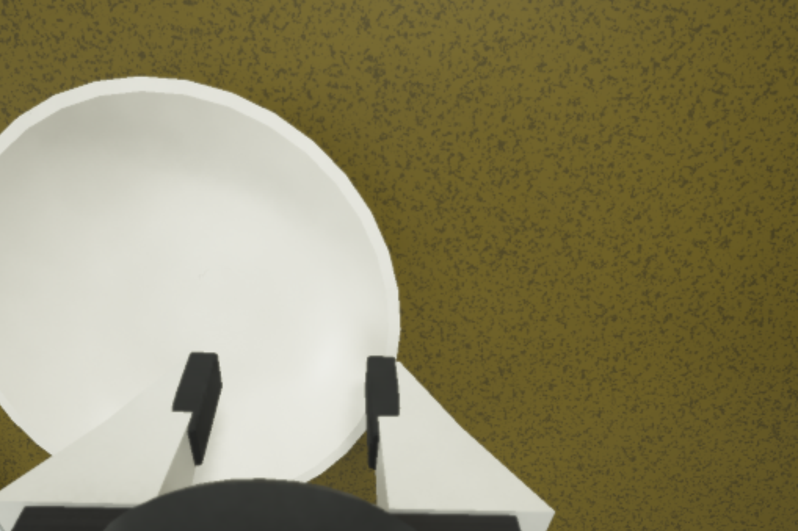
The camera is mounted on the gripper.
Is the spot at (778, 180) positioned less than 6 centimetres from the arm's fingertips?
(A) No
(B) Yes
A
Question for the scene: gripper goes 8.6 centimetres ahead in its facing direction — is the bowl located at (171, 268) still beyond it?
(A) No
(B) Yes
A
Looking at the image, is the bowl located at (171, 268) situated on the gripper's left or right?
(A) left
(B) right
A
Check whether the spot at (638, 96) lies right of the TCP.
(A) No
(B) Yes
B
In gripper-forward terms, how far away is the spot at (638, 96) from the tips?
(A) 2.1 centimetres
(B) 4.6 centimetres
B
